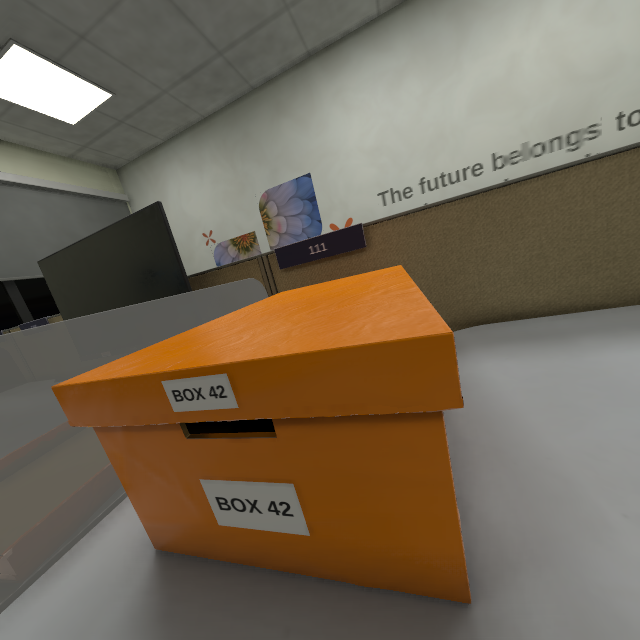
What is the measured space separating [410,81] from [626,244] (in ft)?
7.828

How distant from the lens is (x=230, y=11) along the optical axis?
5.350 feet

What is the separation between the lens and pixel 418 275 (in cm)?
53.5

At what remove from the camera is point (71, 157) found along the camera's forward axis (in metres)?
2.645

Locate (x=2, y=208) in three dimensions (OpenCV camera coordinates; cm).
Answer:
(-276.1, -97.0, 211.9)

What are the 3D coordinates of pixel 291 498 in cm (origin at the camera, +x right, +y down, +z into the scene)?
(-1.7, 10.7, 14.6)

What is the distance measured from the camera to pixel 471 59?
6.011 feet

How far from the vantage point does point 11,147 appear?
2242 millimetres

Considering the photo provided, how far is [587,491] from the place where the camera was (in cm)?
17.3

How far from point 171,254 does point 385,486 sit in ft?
2.149

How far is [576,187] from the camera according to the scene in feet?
1.380

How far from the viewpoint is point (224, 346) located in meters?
0.160

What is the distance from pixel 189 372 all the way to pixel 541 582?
0.227 metres

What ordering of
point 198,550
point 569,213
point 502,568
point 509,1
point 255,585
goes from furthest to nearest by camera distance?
point 509,1 > point 569,213 > point 198,550 > point 255,585 > point 502,568

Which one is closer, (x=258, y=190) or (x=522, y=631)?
(x=522, y=631)

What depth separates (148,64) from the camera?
1847mm

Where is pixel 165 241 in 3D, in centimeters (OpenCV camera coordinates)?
(-37.1, -18.9, 58.6)

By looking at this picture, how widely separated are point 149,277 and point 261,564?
670mm

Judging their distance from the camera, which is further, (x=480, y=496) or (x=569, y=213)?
(x=569, y=213)

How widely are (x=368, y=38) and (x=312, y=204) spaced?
1.305 meters

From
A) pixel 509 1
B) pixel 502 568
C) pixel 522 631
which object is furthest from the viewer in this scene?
pixel 509 1

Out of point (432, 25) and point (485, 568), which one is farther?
point (432, 25)

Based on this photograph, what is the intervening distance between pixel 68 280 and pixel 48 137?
287.4cm
